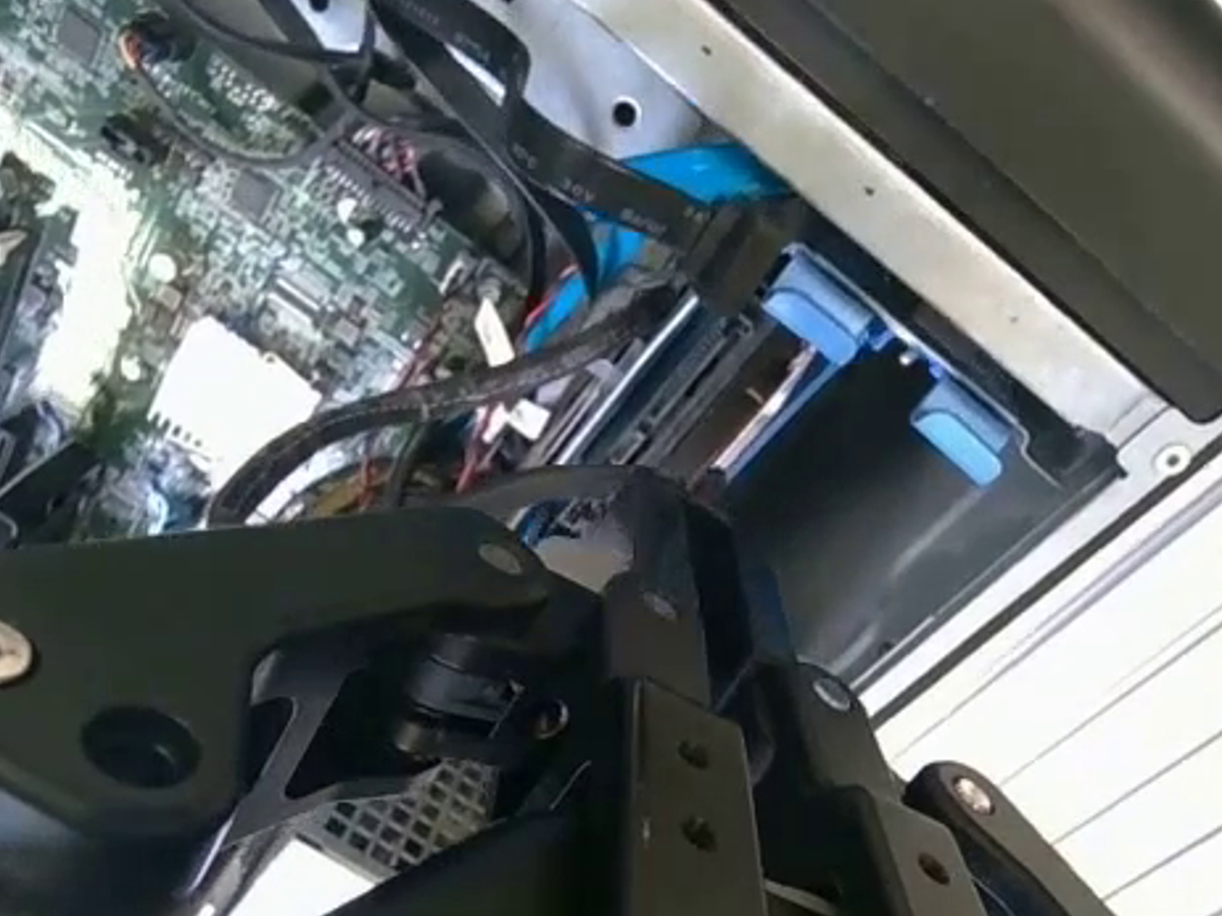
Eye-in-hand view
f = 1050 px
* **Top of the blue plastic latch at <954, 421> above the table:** 0.150 metres
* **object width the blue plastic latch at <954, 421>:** 0.016 metres
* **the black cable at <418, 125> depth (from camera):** 0.284 metres
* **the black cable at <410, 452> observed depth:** 0.284 metres
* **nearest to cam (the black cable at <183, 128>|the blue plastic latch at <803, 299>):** The blue plastic latch
